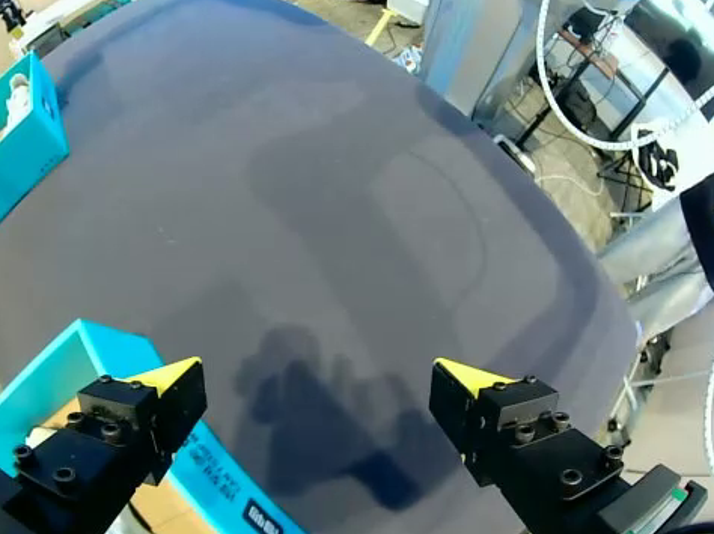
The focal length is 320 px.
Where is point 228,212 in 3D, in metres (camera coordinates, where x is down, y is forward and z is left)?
(-0.073, 0.406, 0.175)

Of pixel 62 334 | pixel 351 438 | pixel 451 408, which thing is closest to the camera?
pixel 451 408

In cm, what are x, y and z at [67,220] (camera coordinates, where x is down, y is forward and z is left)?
(-6.7, 35.5, 46.8)

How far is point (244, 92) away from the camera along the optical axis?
48.0cm

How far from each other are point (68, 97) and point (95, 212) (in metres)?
0.407

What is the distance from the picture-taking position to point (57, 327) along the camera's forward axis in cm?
30.6

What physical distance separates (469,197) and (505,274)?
132 mm

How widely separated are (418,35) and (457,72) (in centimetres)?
161.8

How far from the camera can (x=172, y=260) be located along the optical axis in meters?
0.372

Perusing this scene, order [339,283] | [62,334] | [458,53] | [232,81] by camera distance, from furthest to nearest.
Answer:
[458,53] → [232,81] → [339,283] → [62,334]

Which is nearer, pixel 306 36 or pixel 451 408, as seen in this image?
pixel 451 408

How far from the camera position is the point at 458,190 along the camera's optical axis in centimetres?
47.6

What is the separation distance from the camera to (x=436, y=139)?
504 millimetres

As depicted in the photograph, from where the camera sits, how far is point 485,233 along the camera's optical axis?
1.506ft

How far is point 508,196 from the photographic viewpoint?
1.612 ft

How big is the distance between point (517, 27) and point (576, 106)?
5.548ft

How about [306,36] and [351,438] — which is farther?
[306,36]

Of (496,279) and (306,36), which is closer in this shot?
(496,279)

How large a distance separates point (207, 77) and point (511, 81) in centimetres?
81.2

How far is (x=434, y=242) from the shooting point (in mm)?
440

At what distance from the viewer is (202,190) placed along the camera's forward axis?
0.410 metres

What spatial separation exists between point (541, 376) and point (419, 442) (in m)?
0.211

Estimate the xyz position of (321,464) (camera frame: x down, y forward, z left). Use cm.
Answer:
(23.7, 32.8, 3.5)
